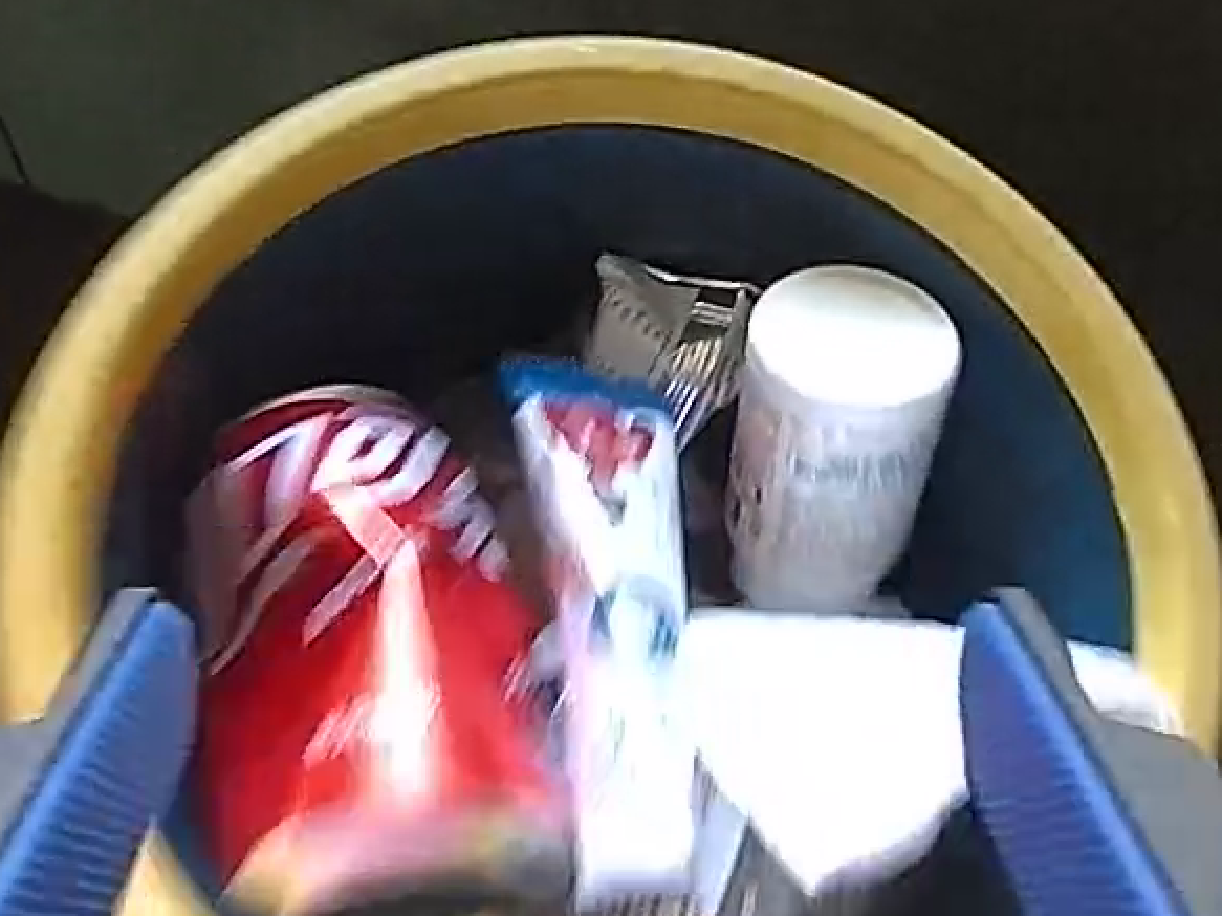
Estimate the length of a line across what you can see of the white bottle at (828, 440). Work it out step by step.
Physical size ≈ 4.5 cm
Edges: (735, 423), (932, 461)
Size in the image = sqrt((932 - 735)^2 + (461 - 423)^2) = 201 px
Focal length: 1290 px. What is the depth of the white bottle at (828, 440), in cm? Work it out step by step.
Distance = focal length * physical size / size in the image = 1290 * 4.5 / 201 = 28.9 cm
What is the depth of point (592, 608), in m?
0.238
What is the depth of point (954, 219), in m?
0.274
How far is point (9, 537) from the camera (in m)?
0.213
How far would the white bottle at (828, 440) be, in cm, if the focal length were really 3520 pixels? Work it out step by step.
Distance = focal length * physical size / size in the image = 3520 * 4.5 / 201 = 78.8 cm
